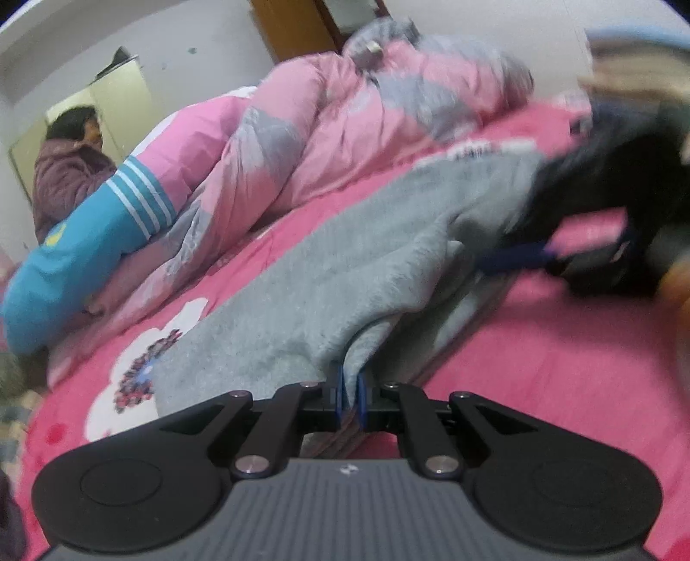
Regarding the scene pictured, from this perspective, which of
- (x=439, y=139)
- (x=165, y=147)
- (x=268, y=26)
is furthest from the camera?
(x=268, y=26)

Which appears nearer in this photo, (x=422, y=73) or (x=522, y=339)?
(x=522, y=339)

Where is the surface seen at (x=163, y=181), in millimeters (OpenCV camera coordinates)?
(-326, -200, 478)

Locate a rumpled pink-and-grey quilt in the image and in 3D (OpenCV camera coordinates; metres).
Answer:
(328, 130), at (-0.043, -0.368, 0.654)

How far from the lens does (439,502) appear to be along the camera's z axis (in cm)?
4.9

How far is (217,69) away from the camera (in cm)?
193.2

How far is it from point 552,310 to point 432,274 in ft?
0.30

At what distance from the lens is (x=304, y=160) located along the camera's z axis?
633mm

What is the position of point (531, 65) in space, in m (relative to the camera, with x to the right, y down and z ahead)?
(0.983, -1.230, 1.184)

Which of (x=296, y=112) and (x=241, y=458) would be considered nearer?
(x=241, y=458)

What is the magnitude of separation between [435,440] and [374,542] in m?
0.04

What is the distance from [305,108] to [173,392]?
658mm

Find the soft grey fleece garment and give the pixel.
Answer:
[328,276]

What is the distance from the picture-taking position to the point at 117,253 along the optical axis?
452mm

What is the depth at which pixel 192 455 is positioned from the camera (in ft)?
0.19

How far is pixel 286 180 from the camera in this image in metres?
0.63

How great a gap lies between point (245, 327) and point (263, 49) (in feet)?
9.10

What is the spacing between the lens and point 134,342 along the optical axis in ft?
1.39

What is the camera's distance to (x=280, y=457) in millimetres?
64
